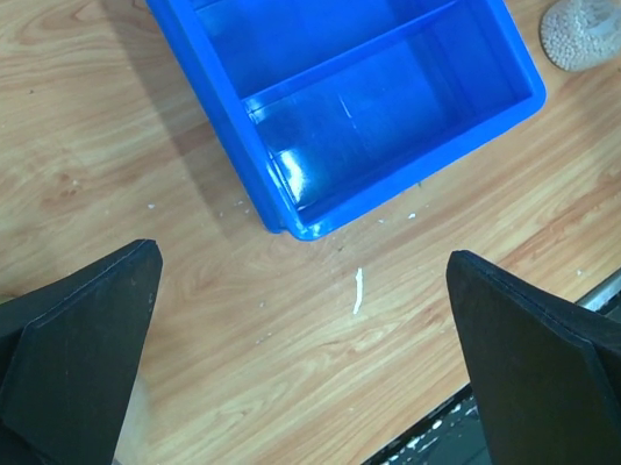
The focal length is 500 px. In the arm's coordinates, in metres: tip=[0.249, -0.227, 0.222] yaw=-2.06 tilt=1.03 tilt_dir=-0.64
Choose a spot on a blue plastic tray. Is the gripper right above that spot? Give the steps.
Blue plastic tray: at (329, 12)
Spot straight below the gripper: (227, 256)
Error right in the image ≈ 0.068 m
Error up in the image ≈ 0.187 m
Image right, in the arm's axes = (cos(yaw), sin(yaw)) = (cos(-2.06), sin(-2.06)) = (-0.470, -0.883)
Image up, in the arm's axes = (-sin(yaw), cos(yaw)) = (0.883, -0.470)
Move = error right * image right + error up * image up = 0.068 * (-0.470, -0.883) + 0.187 * (0.883, -0.470) = (0.133, -0.148) m
Goal = tip + move = (0.249, -0.227) + (0.133, -0.148) = (0.382, -0.375) m
Distance to move = sqrt(0.133^2 + (-0.148)^2) = 0.199 m
Lined up (within 0.02 m)? 0.199 >= 0.02, so no
